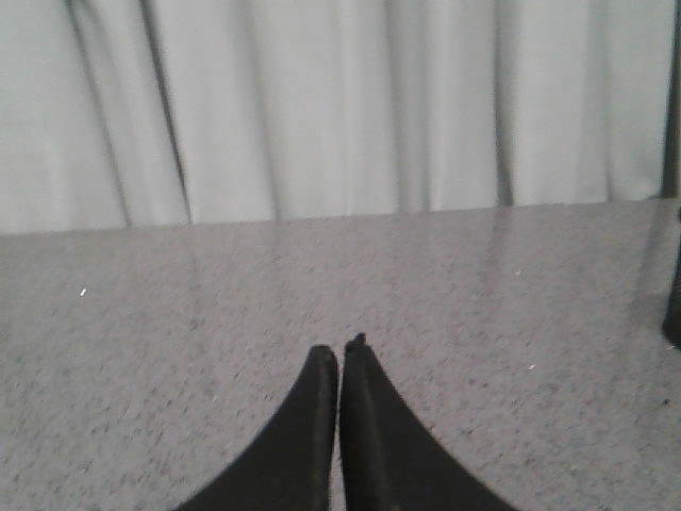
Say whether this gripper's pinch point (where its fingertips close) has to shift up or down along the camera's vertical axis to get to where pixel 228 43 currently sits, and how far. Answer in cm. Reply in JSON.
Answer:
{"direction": "up", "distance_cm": 23.8}

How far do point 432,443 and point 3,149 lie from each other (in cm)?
65.5

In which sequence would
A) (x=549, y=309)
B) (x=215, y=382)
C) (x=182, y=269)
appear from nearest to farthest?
(x=215, y=382)
(x=549, y=309)
(x=182, y=269)

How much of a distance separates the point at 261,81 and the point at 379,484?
0.587m

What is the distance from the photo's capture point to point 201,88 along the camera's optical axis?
577 mm

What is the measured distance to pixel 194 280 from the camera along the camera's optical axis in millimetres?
498

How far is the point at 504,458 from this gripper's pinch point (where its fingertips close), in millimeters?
210

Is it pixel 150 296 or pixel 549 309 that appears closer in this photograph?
pixel 549 309

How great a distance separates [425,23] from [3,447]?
547 millimetres

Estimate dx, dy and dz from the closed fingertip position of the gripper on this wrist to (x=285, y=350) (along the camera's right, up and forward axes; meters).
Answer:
(-0.041, -0.053, 0.271)

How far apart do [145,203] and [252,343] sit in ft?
1.019

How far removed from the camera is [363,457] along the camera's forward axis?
75mm

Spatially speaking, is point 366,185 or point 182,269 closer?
point 182,269

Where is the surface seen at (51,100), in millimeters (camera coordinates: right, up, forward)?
(-311, 144, 570)

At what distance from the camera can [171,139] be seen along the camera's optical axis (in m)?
0.608

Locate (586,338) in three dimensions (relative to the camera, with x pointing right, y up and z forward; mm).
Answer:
(184, -77, 396)

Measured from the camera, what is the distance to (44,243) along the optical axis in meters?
0.594

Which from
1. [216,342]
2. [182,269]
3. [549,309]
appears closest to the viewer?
[216,342]

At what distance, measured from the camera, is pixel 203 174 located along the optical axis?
61.7 cm

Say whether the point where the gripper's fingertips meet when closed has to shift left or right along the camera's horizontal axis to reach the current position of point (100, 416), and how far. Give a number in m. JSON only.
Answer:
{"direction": "left", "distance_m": 0.148}

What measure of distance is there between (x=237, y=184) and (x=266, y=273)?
16.1 centimetres

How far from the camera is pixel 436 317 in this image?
0.427 meters

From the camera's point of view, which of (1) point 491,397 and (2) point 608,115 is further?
(2) point 608,115

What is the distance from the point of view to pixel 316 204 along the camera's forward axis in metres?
0.663

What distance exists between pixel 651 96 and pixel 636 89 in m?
0.024

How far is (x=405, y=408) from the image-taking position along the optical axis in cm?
8.7

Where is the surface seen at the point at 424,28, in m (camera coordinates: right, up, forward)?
(0.094, 0.234, 0.599)
